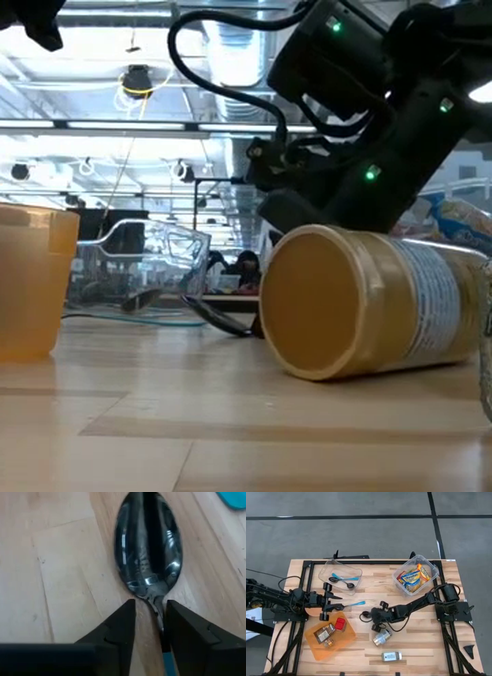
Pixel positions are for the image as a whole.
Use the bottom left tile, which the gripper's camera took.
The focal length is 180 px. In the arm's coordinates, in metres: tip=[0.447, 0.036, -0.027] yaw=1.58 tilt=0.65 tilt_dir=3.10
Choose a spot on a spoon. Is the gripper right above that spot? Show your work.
Spoon: pixel (147, 541)
Spot straight below the gripper: (152, 607)
Error right in the picture ≈ -0.006 m
Error up in the picture ≈ 0.029 m
Picture right, in the arm's axes = (cos(yaw), sin(yaw)) = (cos(1.58), sin(1.58)) = (-0.009, 1.000)
Picture up, in the arm's axes = (-sin(yaw), cos(yaw)) = (-1.000, -0.009)
Move = error right × picture right + error up × picture up = -0.006 × (-0.009, 1.000) + 0.029 × (-1.000, -0.009) = (-0.029, -0.006) m
Target = tip + move = (0.447, 0.036) + (-0.029, -0.006) = (0.418, 0.030) m
Length of the move = √((-0.029)² + (-0.006)²) = 0.030 m
Lined up (within 0.02 m)? 0.030 ≥ 0.02, so no
